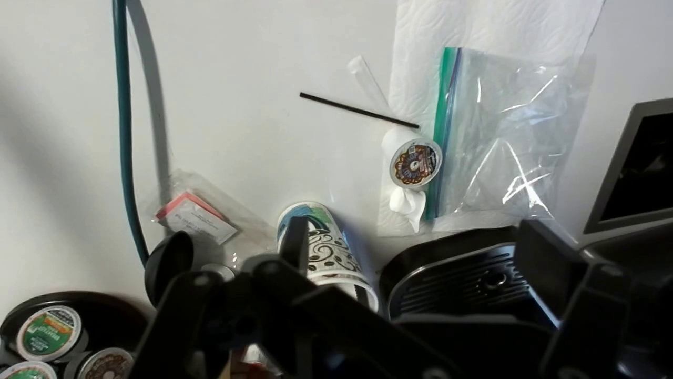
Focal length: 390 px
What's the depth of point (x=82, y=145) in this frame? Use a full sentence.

Point (x=82, y=145) appears at a camera distance of 0.326 meters.

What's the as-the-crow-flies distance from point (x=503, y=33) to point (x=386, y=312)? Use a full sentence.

The distance separating point (x=503, y=33) and point (x=386, y=312) is roughly 0.329 meters.

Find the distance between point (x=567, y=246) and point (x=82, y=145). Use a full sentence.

In the real scene, point (x=567, y=246) and point (x=82, y=145) are separated by 0.358 meters, point to point.

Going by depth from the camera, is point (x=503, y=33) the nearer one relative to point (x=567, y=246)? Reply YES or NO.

NO

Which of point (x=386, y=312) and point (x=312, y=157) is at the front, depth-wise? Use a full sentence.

Comparing point (x=386, y=312) with point (x=312, y=157), the nearer to the camera is point (x=312, y=157).

